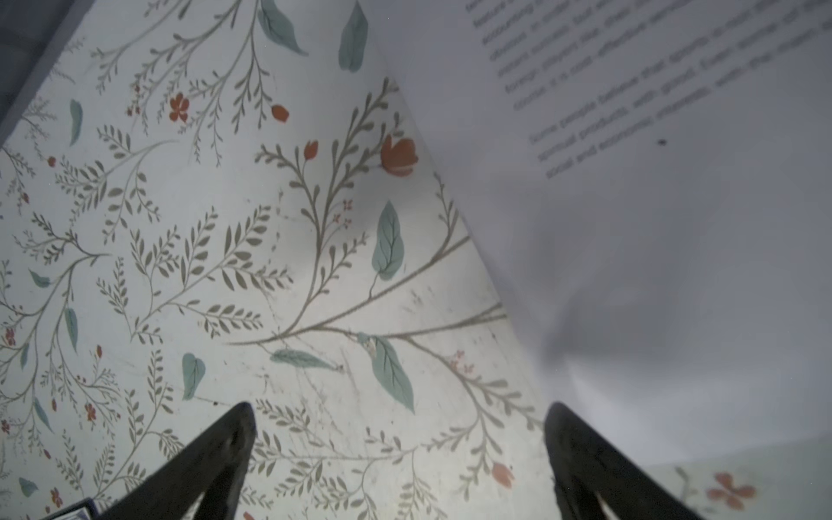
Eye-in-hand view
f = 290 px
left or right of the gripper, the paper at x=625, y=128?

right

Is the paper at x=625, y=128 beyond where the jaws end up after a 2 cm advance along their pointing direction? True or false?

true

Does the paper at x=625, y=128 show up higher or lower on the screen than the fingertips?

higher

